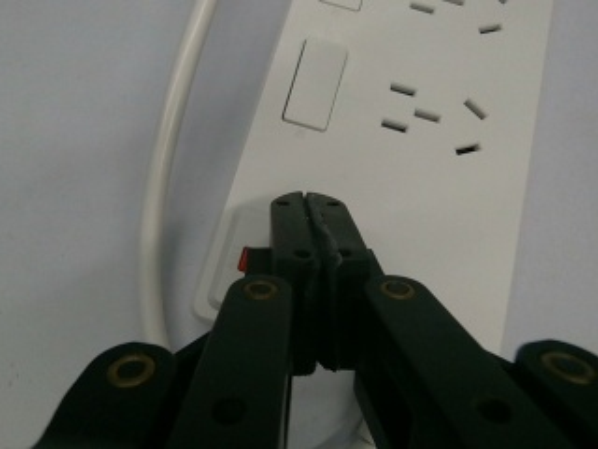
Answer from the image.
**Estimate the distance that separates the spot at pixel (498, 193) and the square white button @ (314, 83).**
Just about 6.4 cm.

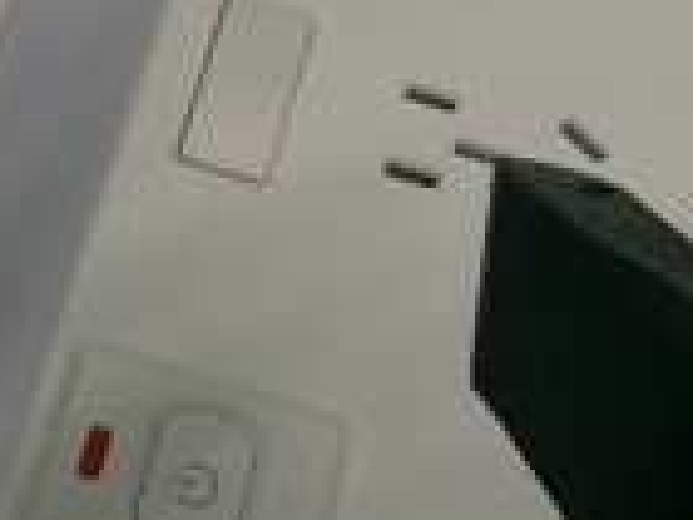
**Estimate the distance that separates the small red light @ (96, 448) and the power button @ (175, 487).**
Just about 1.1 cm.

